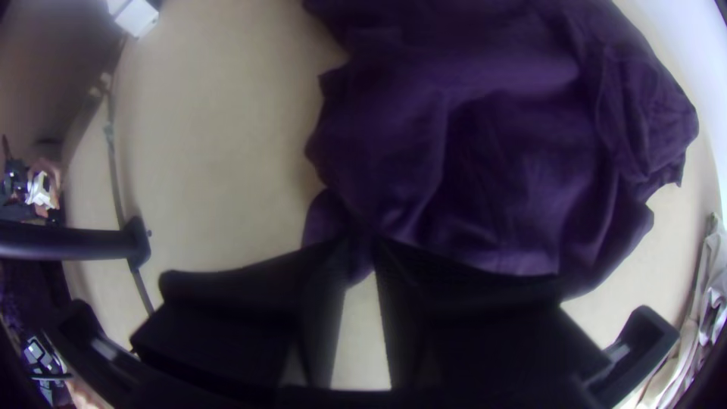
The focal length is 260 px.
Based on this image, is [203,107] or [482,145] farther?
[203,107]

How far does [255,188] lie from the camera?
169 mm

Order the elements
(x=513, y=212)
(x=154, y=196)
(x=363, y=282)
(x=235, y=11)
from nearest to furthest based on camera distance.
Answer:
(x=513, y=212) < (x=363, y=282) < (x=154, y=196) < (x=235, y=11)

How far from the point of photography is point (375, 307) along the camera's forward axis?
145 mm

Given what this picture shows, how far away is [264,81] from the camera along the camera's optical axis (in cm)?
18.2

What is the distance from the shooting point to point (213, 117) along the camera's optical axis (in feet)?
0.606

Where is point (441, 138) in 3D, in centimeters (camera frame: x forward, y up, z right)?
(13.9, 2.0, 4.3)

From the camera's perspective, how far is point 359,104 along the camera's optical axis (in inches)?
5.61

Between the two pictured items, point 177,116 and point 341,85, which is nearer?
point 341,85

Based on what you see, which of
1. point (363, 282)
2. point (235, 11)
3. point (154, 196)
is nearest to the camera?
point (363, 282)

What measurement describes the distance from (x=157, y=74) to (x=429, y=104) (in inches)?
11.54

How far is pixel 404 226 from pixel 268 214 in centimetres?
9.0

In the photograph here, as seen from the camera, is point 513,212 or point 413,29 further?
point 413,29

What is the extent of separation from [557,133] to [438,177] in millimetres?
90

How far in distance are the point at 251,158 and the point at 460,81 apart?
14.8cm

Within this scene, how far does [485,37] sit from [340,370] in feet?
0.803

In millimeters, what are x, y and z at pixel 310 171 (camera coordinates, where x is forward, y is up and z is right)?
(165, 1, -35)

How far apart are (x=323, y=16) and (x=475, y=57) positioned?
4.97 inches

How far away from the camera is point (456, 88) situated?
0.141 metres

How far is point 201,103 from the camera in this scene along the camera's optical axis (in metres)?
0.190

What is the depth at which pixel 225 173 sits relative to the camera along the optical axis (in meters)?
0.175

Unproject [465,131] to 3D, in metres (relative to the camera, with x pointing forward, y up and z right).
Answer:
(0.142, 0.025, 0.059)

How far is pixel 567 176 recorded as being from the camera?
0.126 metres
